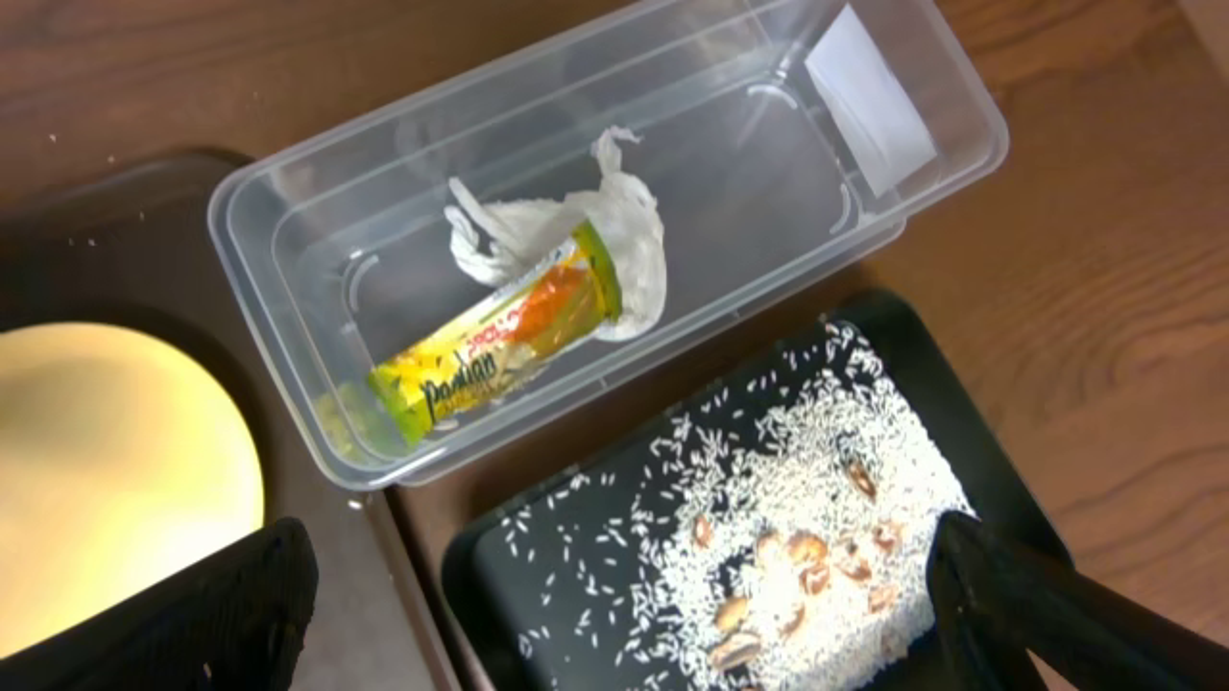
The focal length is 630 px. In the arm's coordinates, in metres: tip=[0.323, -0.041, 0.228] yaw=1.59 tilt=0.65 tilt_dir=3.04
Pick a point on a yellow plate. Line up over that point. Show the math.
Yellow plate: at (129, 469)
Where the gripper would land: (568, 506)
Offset right in the image ~ -0.217 m
Offset up in the image ~ 0.016 m
Image right, in the arm's axes = (cos(yaw), sin(yaw)) = (cos(1.59), sin(1.59)) = (-0.019, 1.000)
Image up, in the arm's axes = (-sin(yaw), cos(yaw)) = (-1.000, -0.019)
Move = offset right * image right + offset up * image up = -0.217 * (-0.019, 1.000) + 0.016 * (-1.000, -0.019) = (-0.012, -0.217) m
New position = tip + move = (0.323, -0.041) + (-0.012, -0.217) = (0.311, -0.258) m
Length of the move = sqrt((-0.012)**2 + (-0.217)**2) = 0.217 m
Already lined up (within 0.02 m)? 0.217 >= 0.02, so no
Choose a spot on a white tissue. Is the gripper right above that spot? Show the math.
White tissue: at (527, 223)
Where the gripper would land: (568, 506)
Offset right in the image ~ -0.024 m
Offset up in the image ~ 0.140 m
Image right, in the arm's axes = (cos(yaw), sin(yaw)) = (cos(1.59), sin(1.59)) = (-0.019, 1.000)
Image up, in the arm's axes = (-sin(yaw), cos(yaw)) = (-1.000, -0.019)
Move = offset right * image right + offset up * image up = -0.024 * (-0.019, 1.000) + 0.140 * (-1.000, -0.019) = (-0.140, -0.027) m
New position = tip + move = (0.323, -0.041) + (-0.140, -0.027) = (0.183, -0.068) m
Length of the move = sqrt((-0.140)**2 + (-0.027)**2) = 0.143 m
Lined up (within 0.02 m)? 0.143 >= 0.02, so no
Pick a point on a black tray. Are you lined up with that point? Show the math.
Black tray: at (484, 592)
Where the gripper would land: (568, 506)
Offset right in the image ~ -0.041 m
Offset up in the image ~ -0.043 m
Image right, in the arm's axes = (cos(yaw), sin(yaw)) = (cos(1.59), sin(1.59)) = (-0.019, 1.000)
Image up, in the arm's axes = (-sin(yaw), cos(yaw)) = (-1.000, -0.019)
Move = offset right * image right + offset up * image up = -0.041 * (-0.019, 1.000) + (-0.043) * (-1.000, -0.019) = (0.044, -0.040) m
New position = tip + move = (0.323, -0.041) + (0.044, -0.040) = (0.367, -0.081) m
Length of the move = sqrt(0.044**2 + (-0.040)**2) = 0.059 m
Lined up (within 0.02 m)? 0.059 >= 0.02, so no
